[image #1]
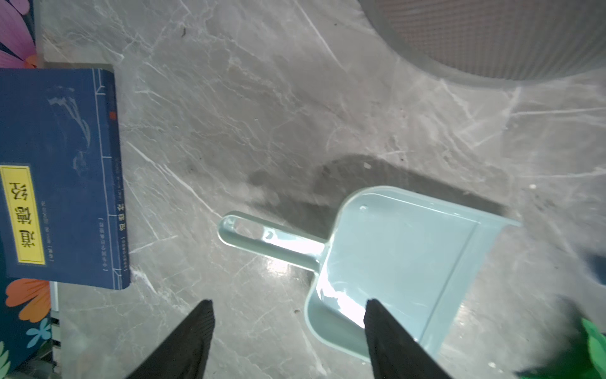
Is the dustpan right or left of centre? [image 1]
Right.

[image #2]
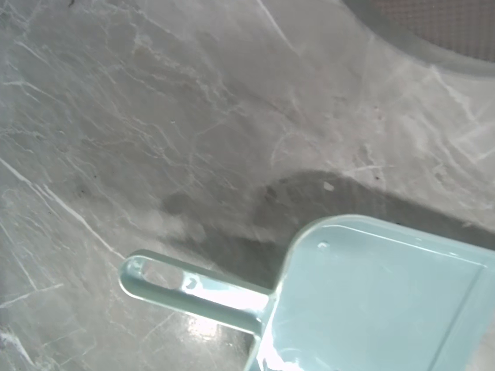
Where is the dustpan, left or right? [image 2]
Right.

